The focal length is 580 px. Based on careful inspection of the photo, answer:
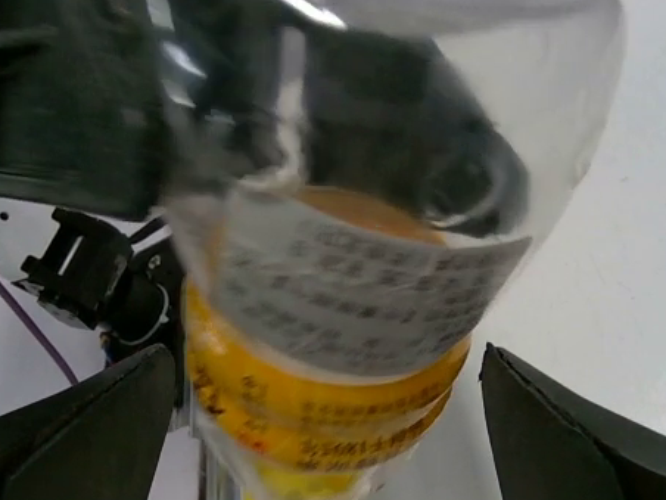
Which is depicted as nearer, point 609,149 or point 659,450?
point 659,450

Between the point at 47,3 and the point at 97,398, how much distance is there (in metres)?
0.07

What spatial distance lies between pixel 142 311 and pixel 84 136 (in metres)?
0.48

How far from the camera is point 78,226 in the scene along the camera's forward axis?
0.47 meters

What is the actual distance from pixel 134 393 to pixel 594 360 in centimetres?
31.7

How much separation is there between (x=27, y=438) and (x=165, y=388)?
0.196ft

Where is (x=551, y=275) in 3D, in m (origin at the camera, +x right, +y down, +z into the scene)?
(0.156, 0.018, 0.405)

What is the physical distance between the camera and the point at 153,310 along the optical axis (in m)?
0.54

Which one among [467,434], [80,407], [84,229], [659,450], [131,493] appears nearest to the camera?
[659,450]

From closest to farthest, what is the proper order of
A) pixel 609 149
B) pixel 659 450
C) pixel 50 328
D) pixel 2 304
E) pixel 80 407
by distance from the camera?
pixel 659 450 < pixel 80 407 < pixel 609 149 < pixel 50 328 < pixel 2 304

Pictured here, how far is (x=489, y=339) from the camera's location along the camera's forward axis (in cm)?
40.0

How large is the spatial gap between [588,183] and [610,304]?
10.4 cm

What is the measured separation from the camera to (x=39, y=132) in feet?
0.30

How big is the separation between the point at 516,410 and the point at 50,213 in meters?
0.44

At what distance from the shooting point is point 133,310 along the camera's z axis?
1.734 feet

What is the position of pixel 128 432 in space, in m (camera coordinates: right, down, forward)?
(-0.043, 0.039, 0.120)

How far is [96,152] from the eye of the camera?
0.07 m

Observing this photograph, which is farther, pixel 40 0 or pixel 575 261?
pixel 575 261

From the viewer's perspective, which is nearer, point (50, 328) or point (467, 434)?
point (467, 434)

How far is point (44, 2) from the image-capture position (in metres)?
0.09

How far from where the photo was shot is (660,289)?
36.2cm

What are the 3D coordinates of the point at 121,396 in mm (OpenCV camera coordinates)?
(-43, 30, 116)

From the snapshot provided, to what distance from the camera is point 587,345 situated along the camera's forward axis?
36.5cm
